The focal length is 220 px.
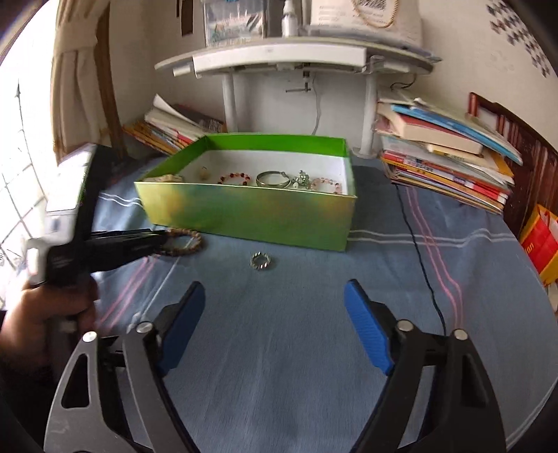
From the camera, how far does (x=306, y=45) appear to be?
20.0 centimetres

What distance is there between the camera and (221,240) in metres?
0.259

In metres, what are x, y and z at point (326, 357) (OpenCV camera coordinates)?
(0.041, 0.105, 0.146)

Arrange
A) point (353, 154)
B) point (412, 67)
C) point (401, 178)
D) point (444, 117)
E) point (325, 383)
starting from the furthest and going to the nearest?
point (353, 154) → point (401, 178) → point (444, 117) → point (412, 67) → point (325, 383)

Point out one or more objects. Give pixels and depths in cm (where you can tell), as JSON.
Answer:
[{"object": "silver bangle", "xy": [273, 179]}, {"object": "box", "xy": [244, 213], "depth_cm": 23.1}, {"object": "white shelf stand", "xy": [296, 59], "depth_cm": 21.7}, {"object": "black cable", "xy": [422, 258]}, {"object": "bracelet", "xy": [193, 242]}]

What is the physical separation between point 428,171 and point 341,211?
26.5cm

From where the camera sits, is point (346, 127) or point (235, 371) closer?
point (235, 371)

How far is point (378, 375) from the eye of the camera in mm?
126

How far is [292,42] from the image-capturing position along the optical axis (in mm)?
202

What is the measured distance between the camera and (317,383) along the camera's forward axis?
5.07 inches

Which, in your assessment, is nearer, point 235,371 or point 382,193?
point 235,371

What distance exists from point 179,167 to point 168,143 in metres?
0.215

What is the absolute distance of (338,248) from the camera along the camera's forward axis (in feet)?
0.764

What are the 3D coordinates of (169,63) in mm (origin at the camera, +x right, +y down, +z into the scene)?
(-181, -277, 251)

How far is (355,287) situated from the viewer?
9.5 cm

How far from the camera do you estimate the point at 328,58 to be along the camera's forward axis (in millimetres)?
206

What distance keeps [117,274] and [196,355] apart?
6.09 inches

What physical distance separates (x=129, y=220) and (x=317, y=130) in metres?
0.502
